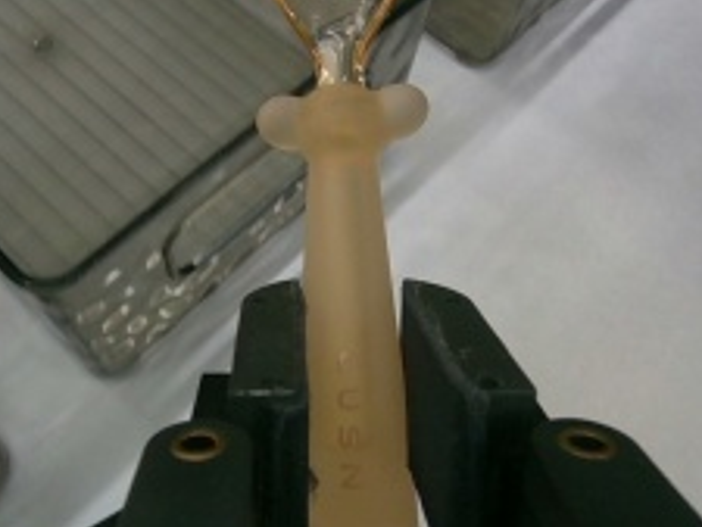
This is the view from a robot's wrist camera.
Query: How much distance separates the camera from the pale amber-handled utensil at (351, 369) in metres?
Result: 0.084 m
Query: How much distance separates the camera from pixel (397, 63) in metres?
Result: 0.225 m
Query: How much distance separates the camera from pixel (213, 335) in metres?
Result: 0.228 m
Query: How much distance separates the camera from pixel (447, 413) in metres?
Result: 0.074 m
